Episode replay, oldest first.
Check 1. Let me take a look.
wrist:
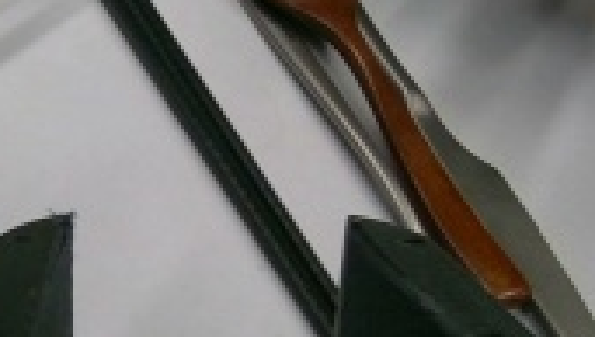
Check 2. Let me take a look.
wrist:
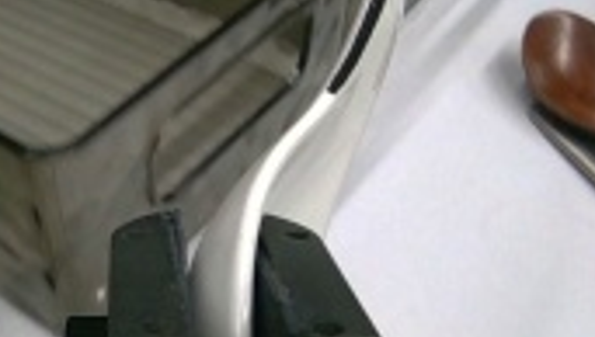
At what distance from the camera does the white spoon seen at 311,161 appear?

Somewhere near 12.8cm.

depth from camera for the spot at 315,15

Looks like 25.5cm.

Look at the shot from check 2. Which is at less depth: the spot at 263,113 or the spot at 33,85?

Pretty sure it's the spot at 263,113.

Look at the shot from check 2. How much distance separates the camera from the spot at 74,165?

It's 16.9cm away.

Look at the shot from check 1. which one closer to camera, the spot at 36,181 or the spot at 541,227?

Looks like the spot at 36,181.

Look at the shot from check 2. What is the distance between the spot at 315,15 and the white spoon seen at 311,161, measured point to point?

Roughly 13.5cm.

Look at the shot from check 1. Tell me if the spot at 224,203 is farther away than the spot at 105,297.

Yes.

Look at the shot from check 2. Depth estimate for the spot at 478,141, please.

It's 30.1cm away.

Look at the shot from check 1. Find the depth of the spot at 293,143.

Somewhere near 24.2cm.

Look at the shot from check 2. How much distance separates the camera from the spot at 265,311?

About 8.9cm from the camera.

